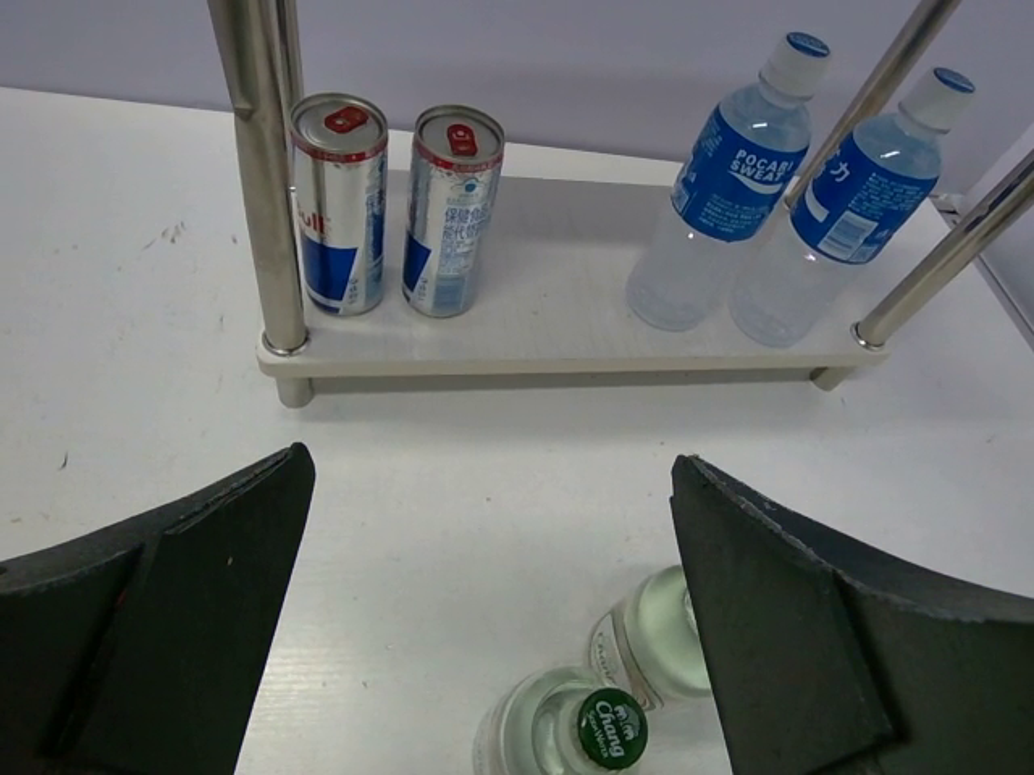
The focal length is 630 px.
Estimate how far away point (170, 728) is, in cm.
9.1
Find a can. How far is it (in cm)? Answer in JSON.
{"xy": [340, 129], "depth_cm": 33.5}
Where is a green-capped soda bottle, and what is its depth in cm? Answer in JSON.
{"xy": [566, 722], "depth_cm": 24.0}
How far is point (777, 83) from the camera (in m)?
0.34
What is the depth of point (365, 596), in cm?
39.7
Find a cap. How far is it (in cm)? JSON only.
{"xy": [795, 68], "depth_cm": 33.5}
